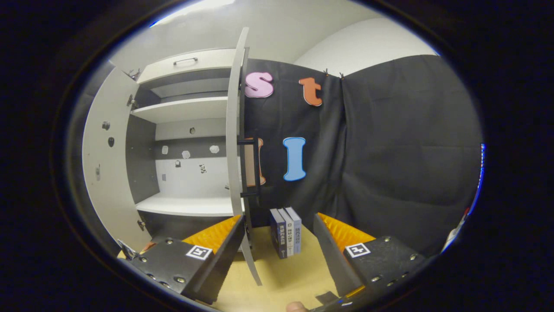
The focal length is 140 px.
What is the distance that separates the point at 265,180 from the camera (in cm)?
86.5

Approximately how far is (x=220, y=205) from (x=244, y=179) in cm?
29.0

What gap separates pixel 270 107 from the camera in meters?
0.820

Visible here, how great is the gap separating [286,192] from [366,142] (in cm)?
68.1

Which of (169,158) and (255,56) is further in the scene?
(255,56)

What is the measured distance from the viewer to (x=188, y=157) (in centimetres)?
63.5

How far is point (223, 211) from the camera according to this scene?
1.754 feet

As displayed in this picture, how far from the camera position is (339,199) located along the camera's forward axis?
1.037 meters

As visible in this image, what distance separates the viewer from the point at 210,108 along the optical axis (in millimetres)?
485

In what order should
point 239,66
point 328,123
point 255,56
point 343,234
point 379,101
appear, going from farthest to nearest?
point 255,56 > point 328,123 > point 379,101 > point 239,66 > point 343,234

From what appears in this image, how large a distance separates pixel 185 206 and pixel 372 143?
1.143 meters

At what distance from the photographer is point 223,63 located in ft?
1.304

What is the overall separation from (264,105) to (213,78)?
39.0 centimetres

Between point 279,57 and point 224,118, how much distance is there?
193.2 centimetres

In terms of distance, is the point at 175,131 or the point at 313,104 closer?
the point at 175,131

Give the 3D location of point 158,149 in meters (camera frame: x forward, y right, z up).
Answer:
(0.553, -0.654, 0.062)

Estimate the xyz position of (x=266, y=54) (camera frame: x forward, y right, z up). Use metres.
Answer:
(1.565, -0.167, 1.846)

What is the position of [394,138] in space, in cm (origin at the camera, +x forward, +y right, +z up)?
(60.5, 70.3, 14.4)

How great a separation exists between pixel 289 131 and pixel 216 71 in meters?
0.599

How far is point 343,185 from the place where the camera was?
989 millimetres

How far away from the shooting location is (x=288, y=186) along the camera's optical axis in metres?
0.922

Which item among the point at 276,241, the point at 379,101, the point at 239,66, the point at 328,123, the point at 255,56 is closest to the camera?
the point at 239,66

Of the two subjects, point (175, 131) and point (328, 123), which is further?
point (328, 123)
